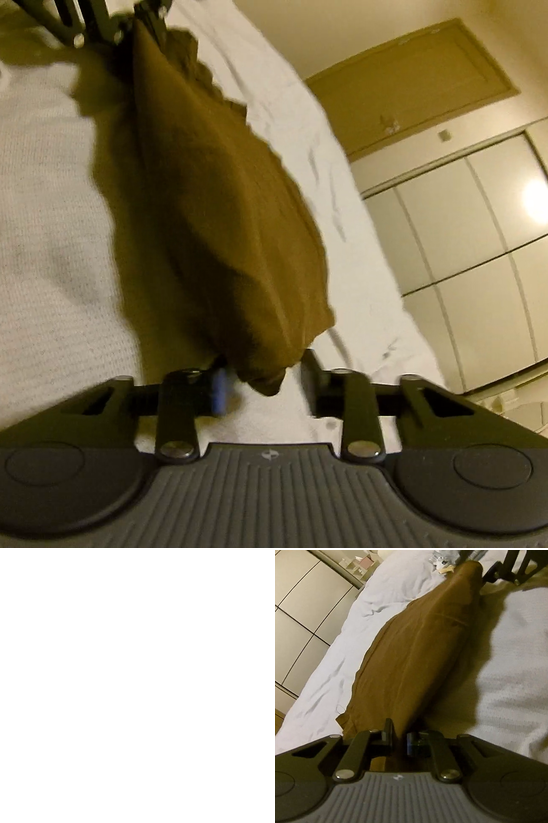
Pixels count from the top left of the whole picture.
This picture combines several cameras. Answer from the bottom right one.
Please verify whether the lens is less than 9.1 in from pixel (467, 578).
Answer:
yes
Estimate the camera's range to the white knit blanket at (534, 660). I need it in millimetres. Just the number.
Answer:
122
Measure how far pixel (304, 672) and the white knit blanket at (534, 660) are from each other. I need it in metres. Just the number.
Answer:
2.403
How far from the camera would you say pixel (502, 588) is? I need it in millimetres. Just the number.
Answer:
191
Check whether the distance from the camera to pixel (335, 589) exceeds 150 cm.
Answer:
yes
